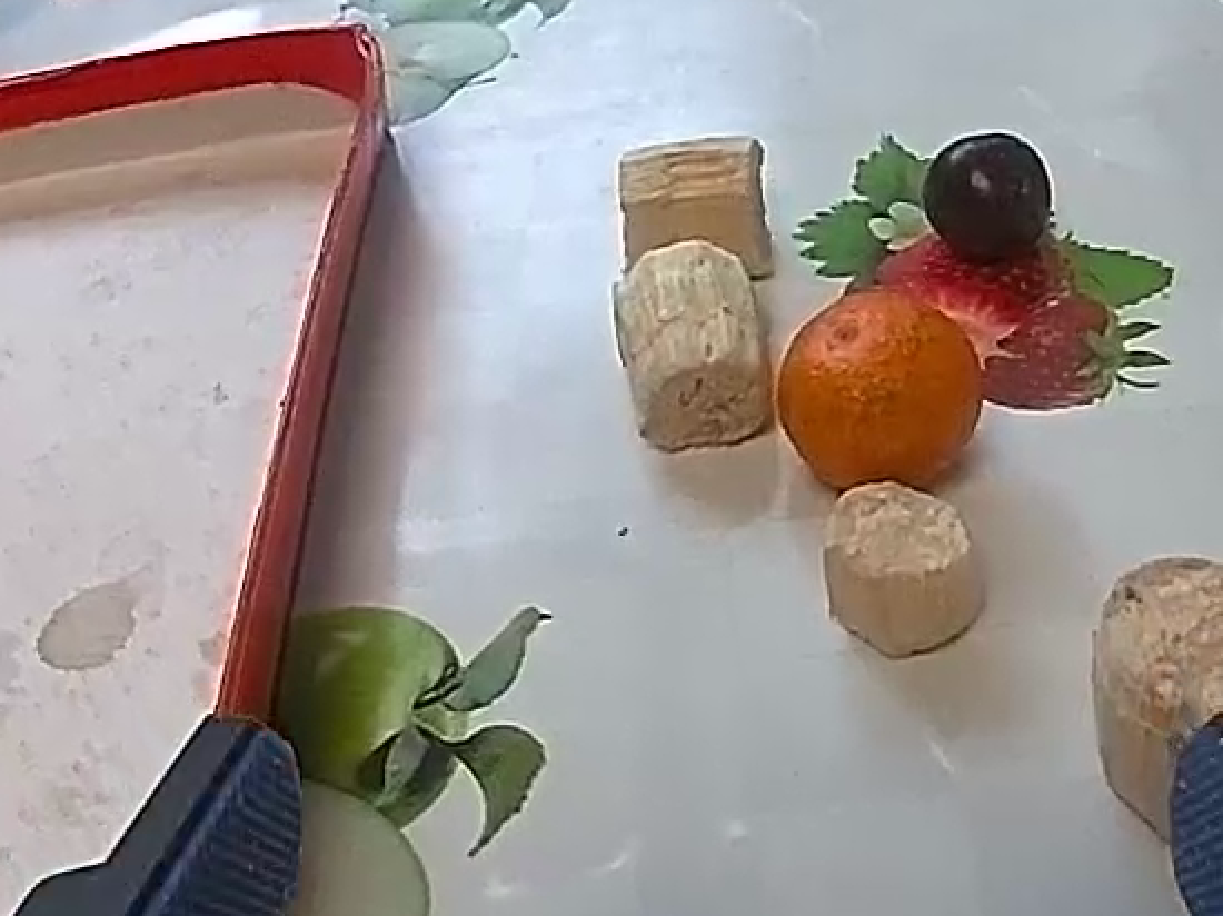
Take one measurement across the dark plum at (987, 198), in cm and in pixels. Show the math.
True size: about 2.9 cm
Endpoints: (987, 134), (987, 270)
Size in the image = 270 - 134 = 136 px
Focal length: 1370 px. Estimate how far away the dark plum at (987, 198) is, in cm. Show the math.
Distance = focal length * true size / size in the image = 1370 * 2.9 / 136 = 29.2 cm
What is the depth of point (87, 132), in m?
0.347
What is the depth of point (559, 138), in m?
0.342
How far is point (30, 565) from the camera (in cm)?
24.6
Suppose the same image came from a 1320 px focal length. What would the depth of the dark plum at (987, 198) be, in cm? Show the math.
Distance = focal length * true size / size in the image = 1320 * 2.9 / 136 = 28.1 cm
